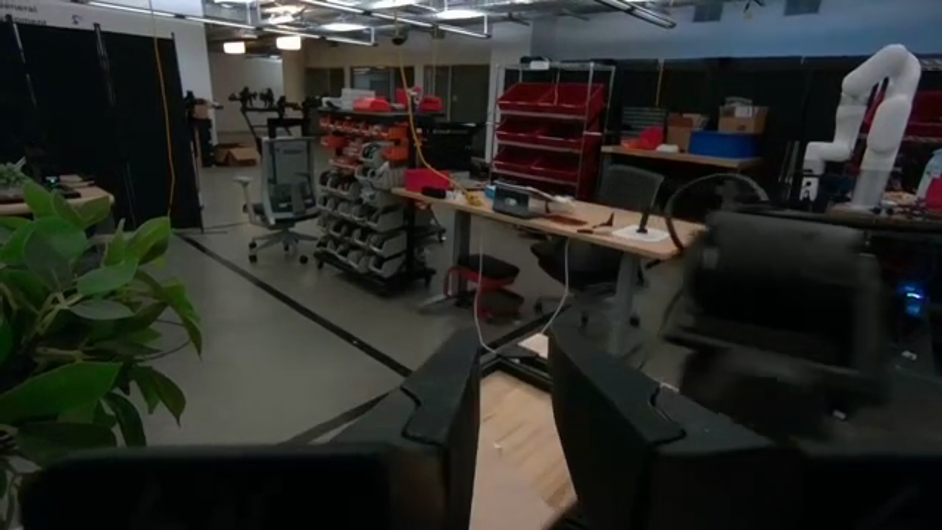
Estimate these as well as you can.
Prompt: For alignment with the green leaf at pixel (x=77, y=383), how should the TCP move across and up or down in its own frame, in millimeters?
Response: Left 193 millimeters; down 68 millimeters.

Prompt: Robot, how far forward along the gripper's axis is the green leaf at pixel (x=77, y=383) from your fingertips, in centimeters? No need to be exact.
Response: About 9 centimeters.

